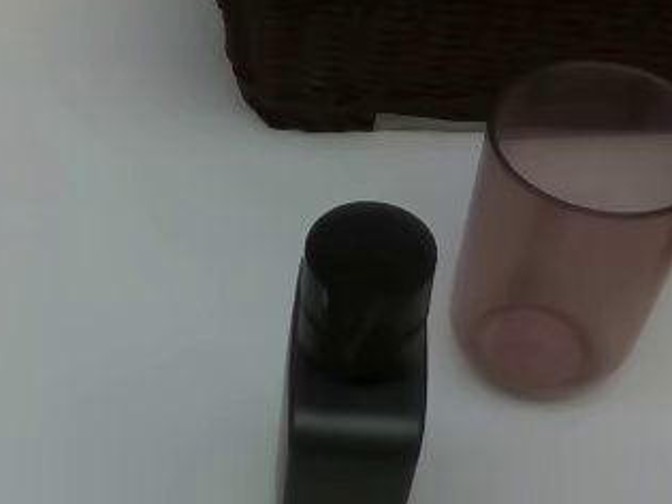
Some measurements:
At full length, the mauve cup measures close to 11 cm.
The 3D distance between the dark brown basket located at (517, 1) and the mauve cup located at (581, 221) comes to 12 cm.
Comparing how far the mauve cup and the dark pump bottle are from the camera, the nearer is the dark pump bottle.
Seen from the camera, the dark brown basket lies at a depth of 44 cm.
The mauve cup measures 6 cm across.
